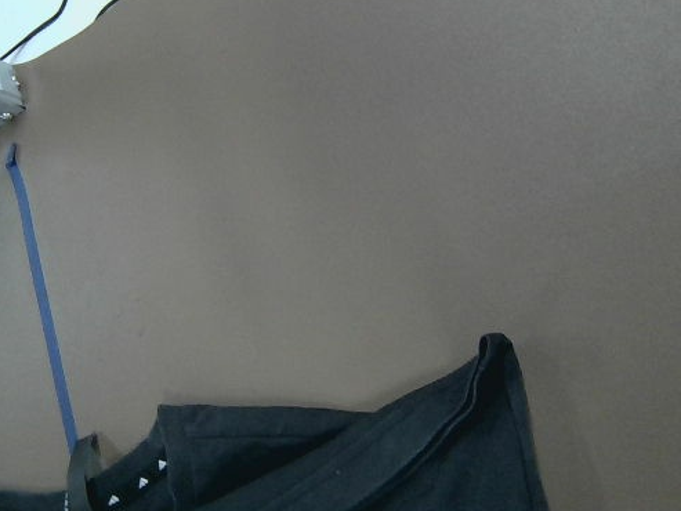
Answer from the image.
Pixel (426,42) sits 12.5 in from the camera.
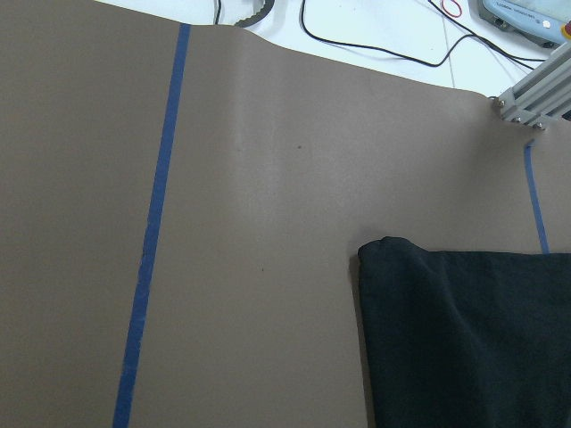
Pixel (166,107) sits 14.4 in from the camera.
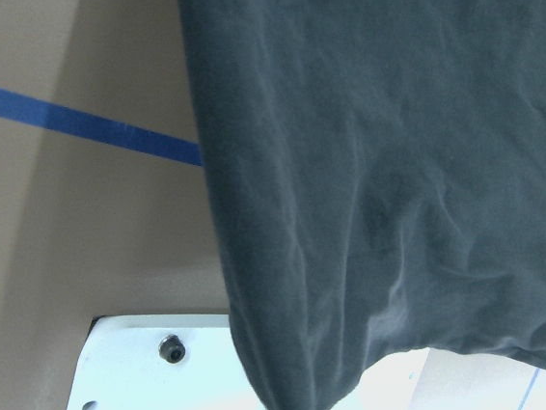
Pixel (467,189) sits 10.0 in from the camera.
